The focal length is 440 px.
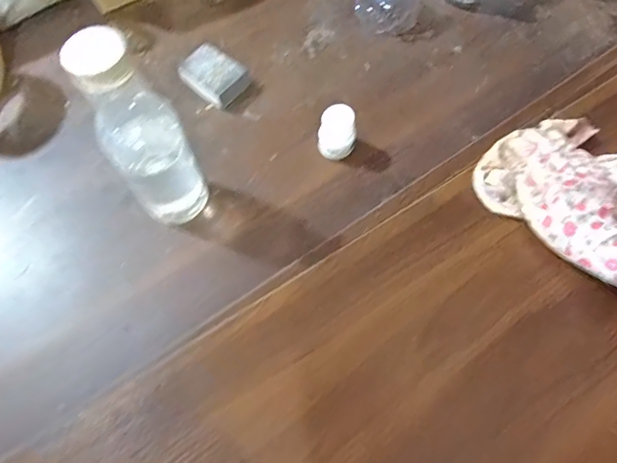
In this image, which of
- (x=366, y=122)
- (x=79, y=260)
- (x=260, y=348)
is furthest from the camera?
(x=366, y=122)

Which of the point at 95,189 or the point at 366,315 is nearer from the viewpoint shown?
the point at 366,315

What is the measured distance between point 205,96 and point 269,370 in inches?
12.86

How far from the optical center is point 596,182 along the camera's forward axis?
418 mm

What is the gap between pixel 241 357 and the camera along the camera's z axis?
15.54 inches

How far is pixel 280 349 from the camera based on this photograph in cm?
39.9

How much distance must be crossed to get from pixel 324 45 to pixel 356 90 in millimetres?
82

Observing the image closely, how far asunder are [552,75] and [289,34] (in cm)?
35.1

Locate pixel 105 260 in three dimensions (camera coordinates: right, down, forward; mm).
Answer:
(-206, 29, 463)

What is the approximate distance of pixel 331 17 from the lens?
59.0 centimetres

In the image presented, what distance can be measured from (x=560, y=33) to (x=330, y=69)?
1.086 ft

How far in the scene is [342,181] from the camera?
1.647 ft

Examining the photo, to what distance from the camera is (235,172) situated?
504mm

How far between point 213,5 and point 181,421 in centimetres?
51.5

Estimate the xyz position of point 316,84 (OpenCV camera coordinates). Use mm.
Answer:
(11, -186, 554)

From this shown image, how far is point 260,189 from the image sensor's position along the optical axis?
49.7cm

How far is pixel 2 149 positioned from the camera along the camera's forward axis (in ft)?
1.646

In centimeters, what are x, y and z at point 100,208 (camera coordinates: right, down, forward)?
(-22.1, -2.5, 48.4)

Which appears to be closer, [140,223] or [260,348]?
[260,348]

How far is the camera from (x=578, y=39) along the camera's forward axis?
58.6 cm

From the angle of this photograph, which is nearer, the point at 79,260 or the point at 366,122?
the point at 79,260

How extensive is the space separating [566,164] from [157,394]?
44.2 centimetres

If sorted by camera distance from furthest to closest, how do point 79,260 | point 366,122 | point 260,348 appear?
point 366,122
point 79,260
point 260,348
